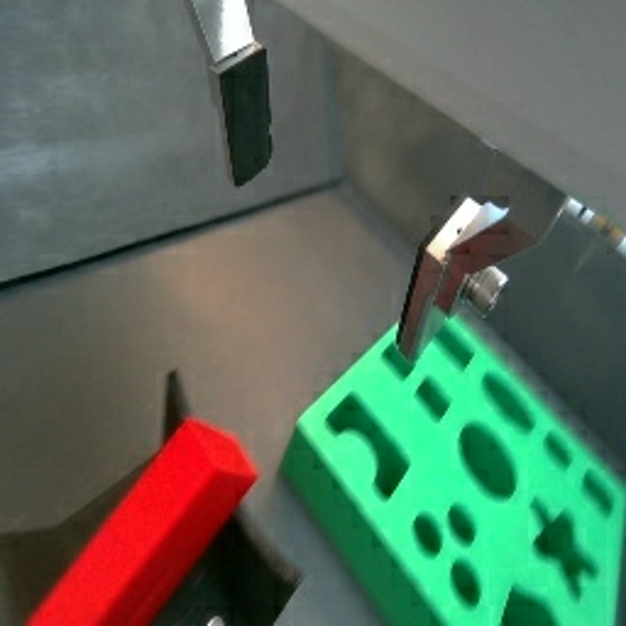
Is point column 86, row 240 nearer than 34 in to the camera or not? yes
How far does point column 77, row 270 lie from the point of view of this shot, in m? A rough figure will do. around 0.35 m
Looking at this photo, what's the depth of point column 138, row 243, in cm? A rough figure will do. around 39 cm
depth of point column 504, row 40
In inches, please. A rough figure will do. around 2 in
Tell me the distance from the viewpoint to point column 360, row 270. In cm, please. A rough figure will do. around 50 cm
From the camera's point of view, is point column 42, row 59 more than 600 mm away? no
